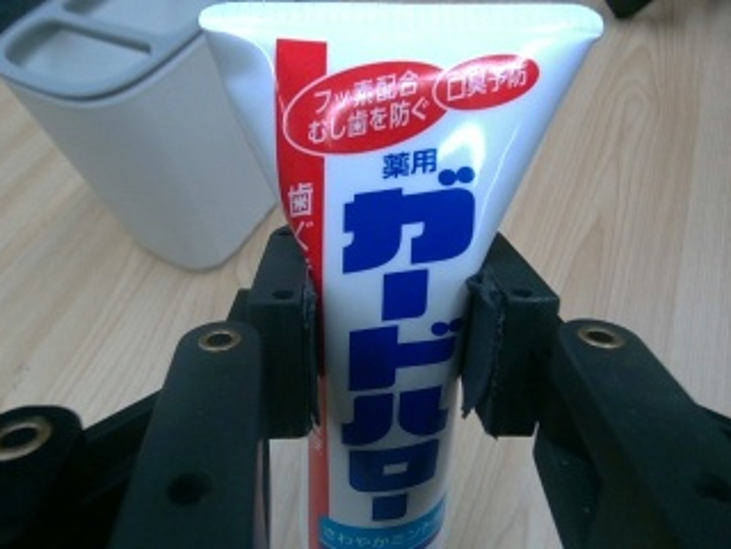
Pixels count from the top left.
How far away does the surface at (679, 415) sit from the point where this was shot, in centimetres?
6.1
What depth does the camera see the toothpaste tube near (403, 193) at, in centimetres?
8.2
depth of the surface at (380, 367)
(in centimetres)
9.5
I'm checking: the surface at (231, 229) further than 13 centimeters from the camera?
yes
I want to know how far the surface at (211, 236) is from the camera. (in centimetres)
22.9
